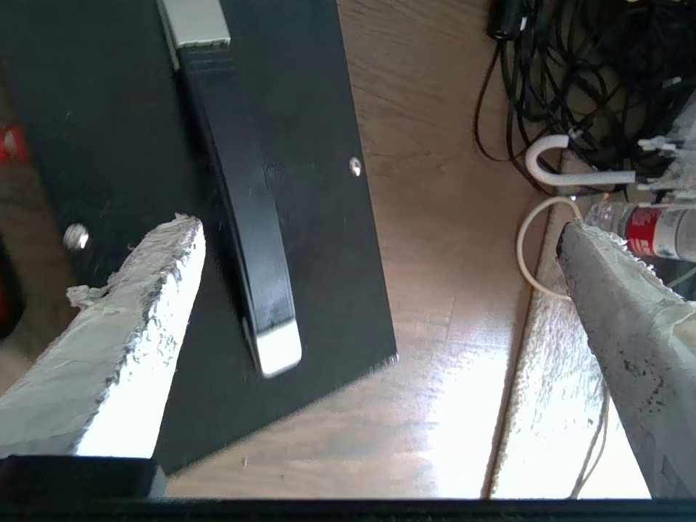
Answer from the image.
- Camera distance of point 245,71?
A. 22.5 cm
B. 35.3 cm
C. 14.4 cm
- A
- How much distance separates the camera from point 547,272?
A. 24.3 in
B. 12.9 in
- A
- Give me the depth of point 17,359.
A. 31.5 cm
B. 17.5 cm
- A
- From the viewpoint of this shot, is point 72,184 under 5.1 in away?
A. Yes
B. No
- B
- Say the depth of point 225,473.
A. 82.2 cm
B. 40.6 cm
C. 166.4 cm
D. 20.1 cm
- B
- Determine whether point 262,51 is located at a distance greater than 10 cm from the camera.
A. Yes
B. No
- A
